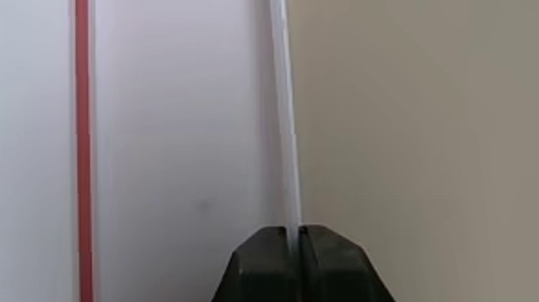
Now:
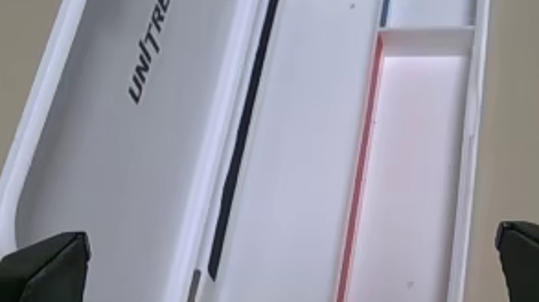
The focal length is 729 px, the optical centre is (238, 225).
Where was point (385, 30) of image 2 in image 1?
out of view
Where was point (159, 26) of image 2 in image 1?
out of view
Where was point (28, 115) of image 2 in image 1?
out of view
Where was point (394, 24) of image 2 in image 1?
out of view
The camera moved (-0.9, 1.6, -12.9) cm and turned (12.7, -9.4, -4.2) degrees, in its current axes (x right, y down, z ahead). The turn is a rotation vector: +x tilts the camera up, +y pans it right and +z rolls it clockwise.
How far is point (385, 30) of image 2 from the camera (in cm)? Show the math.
Match in image 1: out of view, so can't triangulate
Depth by eye ≈ 27.9 cm
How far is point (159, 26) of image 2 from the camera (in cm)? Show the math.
Match in image 1: out of view, so can't triangulate
Depth by eye ≈ 24.8 cm
